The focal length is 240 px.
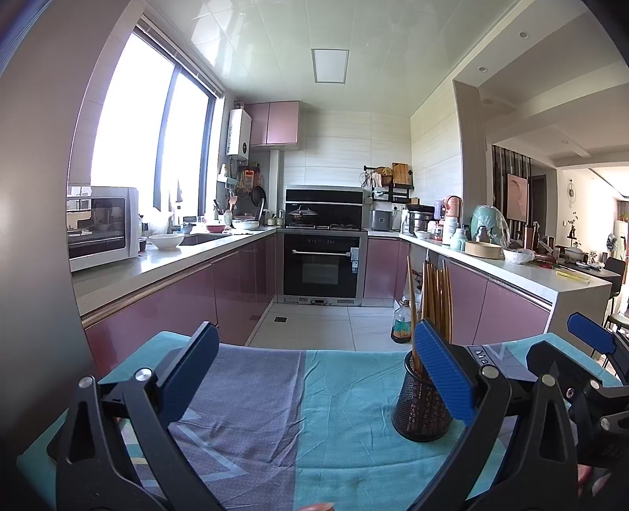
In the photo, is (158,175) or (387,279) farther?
(387,279)

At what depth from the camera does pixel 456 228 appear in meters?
1.657

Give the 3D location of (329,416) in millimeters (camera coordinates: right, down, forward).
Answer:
(18, 211, 262)

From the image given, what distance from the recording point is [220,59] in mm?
1457

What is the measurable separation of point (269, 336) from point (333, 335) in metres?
0.514

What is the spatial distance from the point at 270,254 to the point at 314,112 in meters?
1.903

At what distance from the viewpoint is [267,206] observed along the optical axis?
2858 mm

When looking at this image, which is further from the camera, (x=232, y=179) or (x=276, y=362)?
(x=232, y=179)

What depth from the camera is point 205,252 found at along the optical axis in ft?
3.130

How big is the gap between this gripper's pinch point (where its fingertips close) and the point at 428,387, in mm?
171

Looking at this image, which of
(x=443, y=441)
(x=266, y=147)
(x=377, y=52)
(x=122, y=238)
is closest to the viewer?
(x=443, y=441)

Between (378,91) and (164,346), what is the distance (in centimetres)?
273.4

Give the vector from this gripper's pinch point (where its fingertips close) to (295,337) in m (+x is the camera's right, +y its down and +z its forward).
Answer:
(-0.159, 0.629, 1.711)

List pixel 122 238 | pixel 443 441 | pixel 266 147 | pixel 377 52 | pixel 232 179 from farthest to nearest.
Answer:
1. pixel 266 147
2. pixel 232 179
3. pixel 377 52
4. pixel 122 238
5. pixel 443 441

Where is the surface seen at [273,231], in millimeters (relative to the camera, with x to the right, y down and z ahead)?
(-404, -214, 2303)

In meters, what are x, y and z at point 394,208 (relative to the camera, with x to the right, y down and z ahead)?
(0.978, -0.564, 2.867)

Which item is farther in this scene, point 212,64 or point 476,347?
point 212,64

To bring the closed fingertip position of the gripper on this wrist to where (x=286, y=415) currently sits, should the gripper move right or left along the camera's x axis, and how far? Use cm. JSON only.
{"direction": "left", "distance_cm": 3.7}

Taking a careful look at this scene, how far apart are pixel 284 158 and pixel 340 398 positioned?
292.0 centimetres

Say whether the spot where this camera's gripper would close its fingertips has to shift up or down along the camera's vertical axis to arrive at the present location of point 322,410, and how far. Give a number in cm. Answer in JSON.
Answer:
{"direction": "down", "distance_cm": 17.4}

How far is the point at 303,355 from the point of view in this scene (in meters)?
0.388

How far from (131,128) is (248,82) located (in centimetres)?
140.0

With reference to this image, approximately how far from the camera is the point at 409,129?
2721mm

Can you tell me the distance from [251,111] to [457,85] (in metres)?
2.259

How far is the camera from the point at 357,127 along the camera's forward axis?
2.745m

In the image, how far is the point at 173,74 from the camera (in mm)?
1241

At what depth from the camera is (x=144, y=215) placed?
3.739 feet
